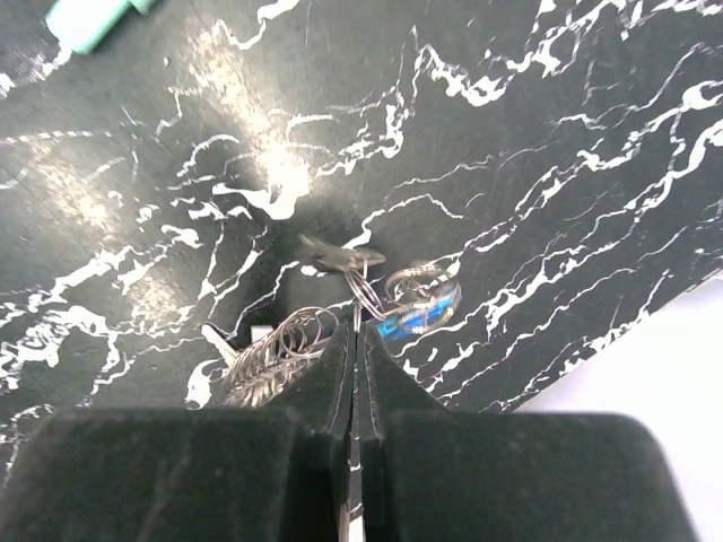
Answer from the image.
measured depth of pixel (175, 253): 27 cm
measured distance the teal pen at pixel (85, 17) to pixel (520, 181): 27 cm
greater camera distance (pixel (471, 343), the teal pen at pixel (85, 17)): pixel (471, 343)
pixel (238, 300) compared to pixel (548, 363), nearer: pixel (238, 300)
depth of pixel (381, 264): 31 cm
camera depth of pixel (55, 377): 27 cm
